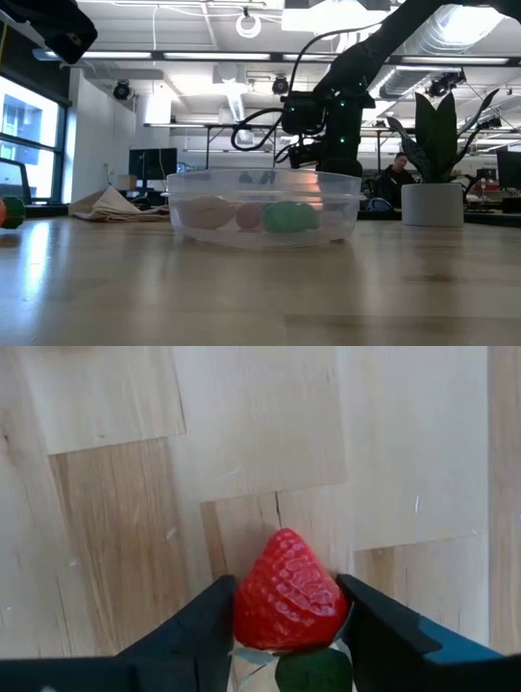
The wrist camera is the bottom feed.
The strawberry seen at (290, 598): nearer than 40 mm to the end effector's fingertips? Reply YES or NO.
YES
